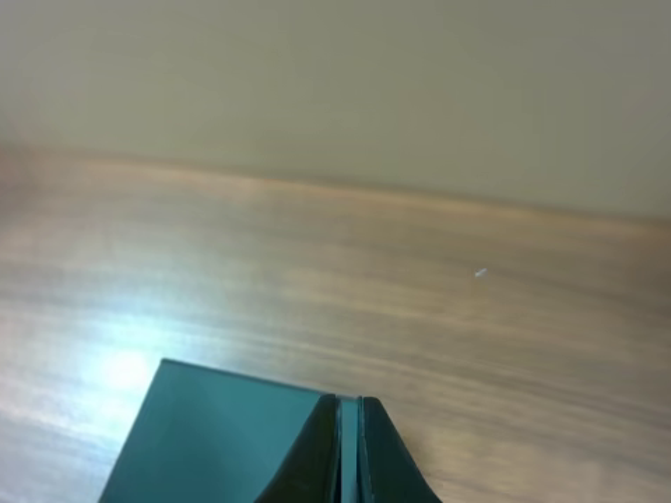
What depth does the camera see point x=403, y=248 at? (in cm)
55.7 centimetres from the camera.
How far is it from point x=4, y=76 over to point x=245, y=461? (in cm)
About 58.8 centimetres apart.
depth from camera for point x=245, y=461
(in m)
Close to 0.367 metres.
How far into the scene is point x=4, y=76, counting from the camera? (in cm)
Approximately 60.3 centimetres.
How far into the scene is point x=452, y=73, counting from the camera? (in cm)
I'd say 42.9 centimetres.
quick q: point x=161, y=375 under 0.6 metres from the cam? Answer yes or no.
Yes.
